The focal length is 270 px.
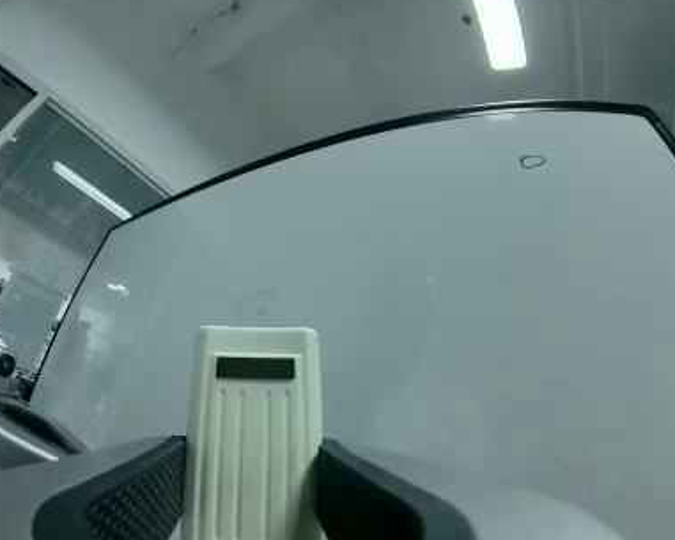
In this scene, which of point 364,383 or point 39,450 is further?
point 364,383

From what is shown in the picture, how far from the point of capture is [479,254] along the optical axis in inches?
8.56

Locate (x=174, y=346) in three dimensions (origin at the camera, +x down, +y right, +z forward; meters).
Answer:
(0.092, -0.197, 0.278)

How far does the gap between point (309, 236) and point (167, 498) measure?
266 millimetres

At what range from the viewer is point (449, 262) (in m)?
0.22

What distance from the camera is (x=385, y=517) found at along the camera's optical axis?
5.0 centimetres

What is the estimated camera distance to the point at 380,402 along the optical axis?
17.7 centimetres

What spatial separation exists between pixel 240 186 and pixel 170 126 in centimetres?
178.6

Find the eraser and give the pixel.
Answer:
[252,461]

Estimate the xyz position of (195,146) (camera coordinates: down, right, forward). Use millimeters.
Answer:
(-986, -1012, 1790)

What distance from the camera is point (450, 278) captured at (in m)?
0.21

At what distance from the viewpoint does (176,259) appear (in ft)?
1.27

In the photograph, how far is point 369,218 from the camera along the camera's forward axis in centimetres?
27.9

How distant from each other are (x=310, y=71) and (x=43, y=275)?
2.36 m

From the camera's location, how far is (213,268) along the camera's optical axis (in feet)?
1.09

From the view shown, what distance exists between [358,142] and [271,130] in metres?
2.44

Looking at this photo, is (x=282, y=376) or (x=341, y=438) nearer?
(x=282, y=376)

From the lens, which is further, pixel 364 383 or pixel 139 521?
pixel 364 383
